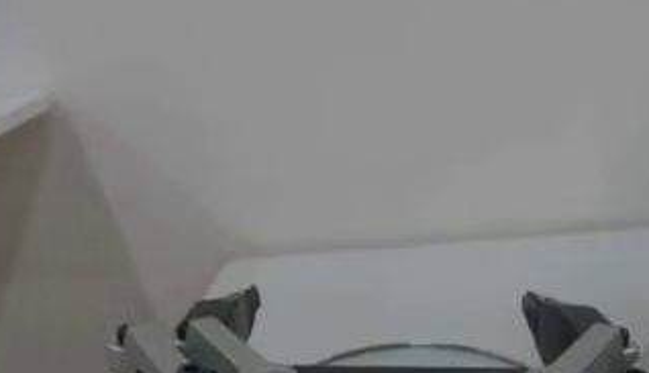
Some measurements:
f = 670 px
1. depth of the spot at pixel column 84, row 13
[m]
Depth: 0.706 metres.
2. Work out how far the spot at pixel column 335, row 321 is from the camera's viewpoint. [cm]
Roughly 60.6 centimetres.
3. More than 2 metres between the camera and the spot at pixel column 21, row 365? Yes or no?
No.
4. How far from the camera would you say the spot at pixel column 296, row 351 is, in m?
That's 0.578 metres.
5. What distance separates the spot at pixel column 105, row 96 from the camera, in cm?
The depth is 73.6 centimetres.
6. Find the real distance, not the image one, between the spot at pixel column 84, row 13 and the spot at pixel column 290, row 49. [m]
Roughly 0.224 metres in a straight line.
